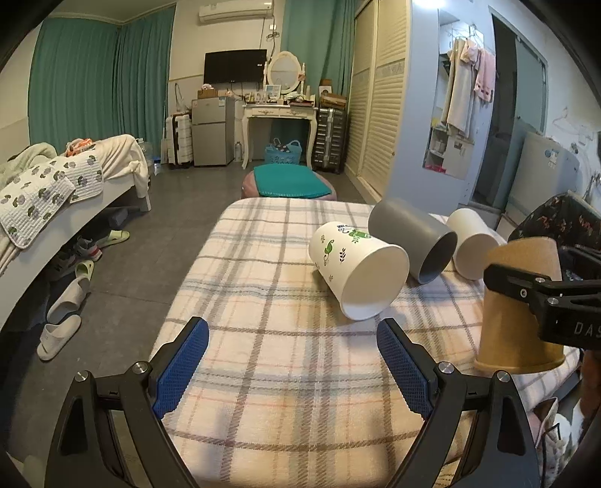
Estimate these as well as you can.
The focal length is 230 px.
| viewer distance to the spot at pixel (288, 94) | 81 in |
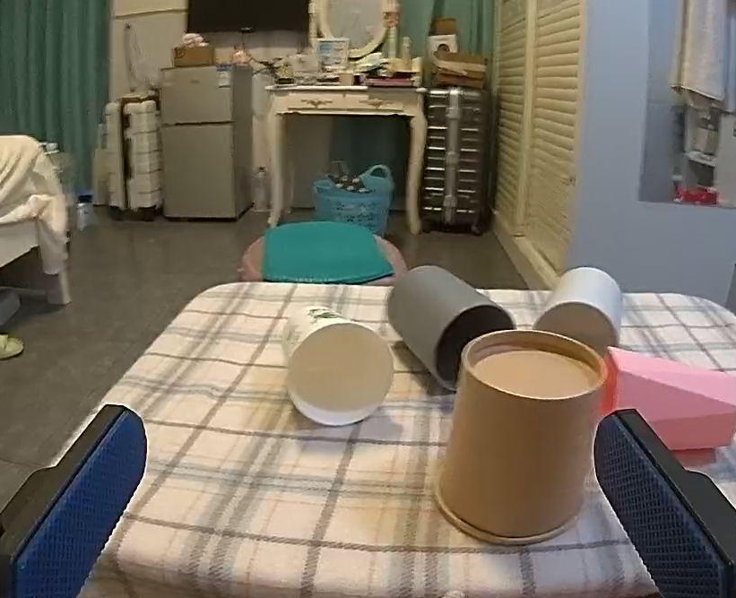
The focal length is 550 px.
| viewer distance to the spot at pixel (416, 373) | 17 in |
